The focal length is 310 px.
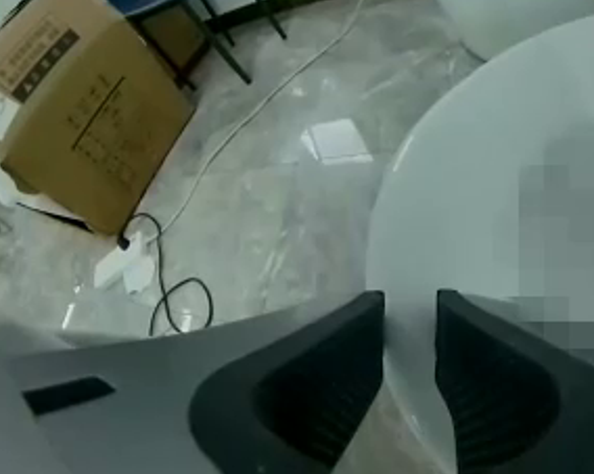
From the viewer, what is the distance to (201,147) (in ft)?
3.449

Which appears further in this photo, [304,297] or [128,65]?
[128,65]

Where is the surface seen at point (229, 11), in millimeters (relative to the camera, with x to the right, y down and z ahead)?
(-431, -1112, 1418)

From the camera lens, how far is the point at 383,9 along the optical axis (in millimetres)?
975

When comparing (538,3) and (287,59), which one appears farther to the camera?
(287,59)

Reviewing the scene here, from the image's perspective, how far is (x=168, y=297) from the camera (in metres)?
0.829

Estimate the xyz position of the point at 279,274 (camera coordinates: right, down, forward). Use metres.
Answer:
(-0.037, 0.078, 0.701)

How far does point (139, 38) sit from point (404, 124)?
0.899m

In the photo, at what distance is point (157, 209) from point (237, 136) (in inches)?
12.89

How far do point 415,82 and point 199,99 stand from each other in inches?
34.38

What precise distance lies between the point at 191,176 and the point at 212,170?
80mm

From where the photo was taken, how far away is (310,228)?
711mm

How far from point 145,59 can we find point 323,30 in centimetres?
66.5

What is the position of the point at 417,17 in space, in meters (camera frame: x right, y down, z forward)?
(0.382, -0.758, 0.863)

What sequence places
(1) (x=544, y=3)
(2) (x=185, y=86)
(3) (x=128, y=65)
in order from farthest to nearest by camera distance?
(2) (x=185, y=86)
(3) (x=128, y=65)
(1) (x=544, y=3)

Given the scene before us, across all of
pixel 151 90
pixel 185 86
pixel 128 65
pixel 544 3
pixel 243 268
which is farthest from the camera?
pixel 185 86

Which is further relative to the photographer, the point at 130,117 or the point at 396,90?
the point at 130,117

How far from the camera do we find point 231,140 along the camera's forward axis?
99.0cm

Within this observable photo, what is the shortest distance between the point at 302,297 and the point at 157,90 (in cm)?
85.7

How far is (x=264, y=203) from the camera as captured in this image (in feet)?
2.641

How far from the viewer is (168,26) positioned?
3.893 feet

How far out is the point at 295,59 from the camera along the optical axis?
105.7cm

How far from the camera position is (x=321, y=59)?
3.228 feet
